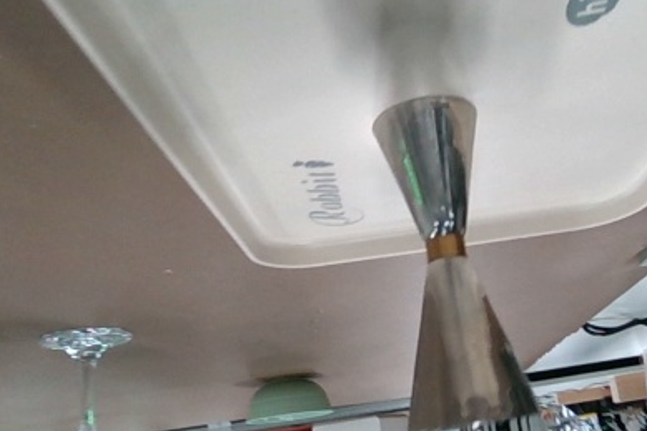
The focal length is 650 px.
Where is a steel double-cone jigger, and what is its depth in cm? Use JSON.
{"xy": [469, 380], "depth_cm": 20.5}
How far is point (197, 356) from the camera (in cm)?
68.6
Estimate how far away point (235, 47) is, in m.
0.188
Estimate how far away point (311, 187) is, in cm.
29.6
